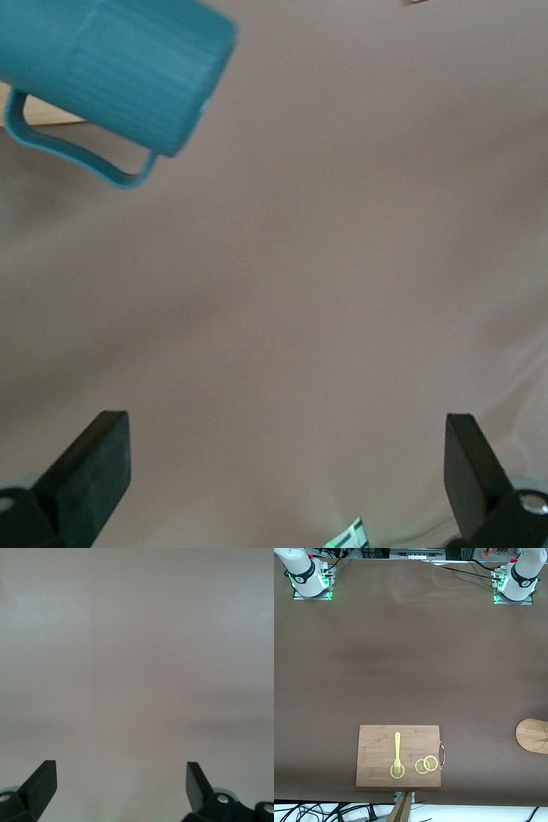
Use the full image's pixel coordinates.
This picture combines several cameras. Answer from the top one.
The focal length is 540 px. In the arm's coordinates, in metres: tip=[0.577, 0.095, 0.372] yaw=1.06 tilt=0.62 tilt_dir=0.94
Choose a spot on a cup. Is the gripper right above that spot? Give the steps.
Cup: at (99, 43)
Spot straight below the gripper: (64, 241)
Gap right in the picture ≈ -0.020 m (measured in the arm's xy plane; from this camera angle, the point appears right of the landing spot)
Gap up in the picture ≈ 0.128 m
Picture right, in the arm's axes = (cos(yaw), sin(yaw)) = (cos(1.06), sin(1.06)) = (0.489, 0.872)
Picture up, in the arm's axes = (-sin(yaw), cos(yaw)) = (-0.872, 0.489)
Move = gap right × picture right + gap up × picture up = -0.020 × (0.489, 0.872) + 0.128 × (-0.872, 0.489) = (-0.121, 0.045) m
New position = tip + move = (0.577, 0.095) + (-0.121, 0.045) = (0.456, 0.140) m
Length of the move = √((-0.121)² + 0.045²) = 0.129 m
Lined up (within 0.02 m)? 0.129 ≥ 0.02, so no
